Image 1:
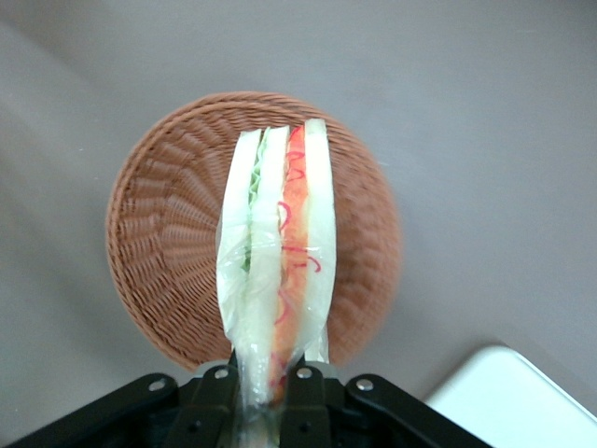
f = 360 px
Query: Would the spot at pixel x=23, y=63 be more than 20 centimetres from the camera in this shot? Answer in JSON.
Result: {"answer": true}
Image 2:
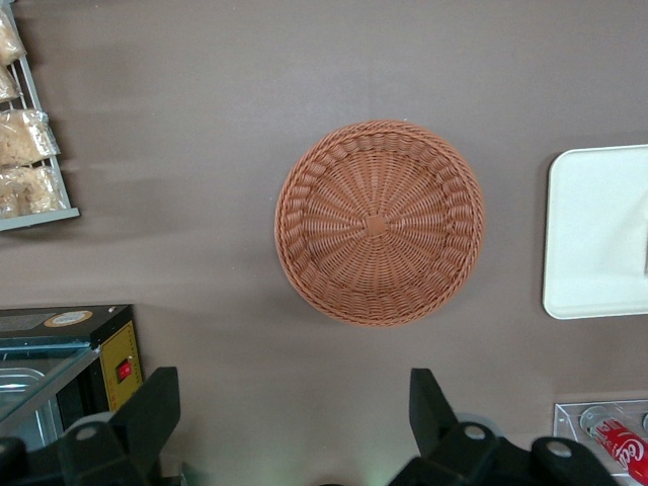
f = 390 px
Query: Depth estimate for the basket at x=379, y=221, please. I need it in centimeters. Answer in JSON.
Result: {"answer_cm": 59.2}
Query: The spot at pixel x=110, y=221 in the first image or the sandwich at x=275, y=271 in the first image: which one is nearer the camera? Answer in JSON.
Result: {"answer": "sandwich at x=275, y=271 in the first image"}
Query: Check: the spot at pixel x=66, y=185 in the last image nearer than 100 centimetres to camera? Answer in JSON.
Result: {"answer": true}
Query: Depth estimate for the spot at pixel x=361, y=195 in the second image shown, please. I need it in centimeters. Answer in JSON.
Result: {"answer_cm": 58.3}
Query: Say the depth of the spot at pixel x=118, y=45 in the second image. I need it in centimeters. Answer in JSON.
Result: {"answer_cm": 55.3}
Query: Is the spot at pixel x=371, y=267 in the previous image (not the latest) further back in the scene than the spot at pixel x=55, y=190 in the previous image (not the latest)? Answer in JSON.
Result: {"answer": false}
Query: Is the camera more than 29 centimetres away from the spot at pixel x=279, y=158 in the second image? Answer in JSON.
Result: {"answer": true}
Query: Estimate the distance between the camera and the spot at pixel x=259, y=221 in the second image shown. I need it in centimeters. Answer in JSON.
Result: {"answer_cm": 60.5}
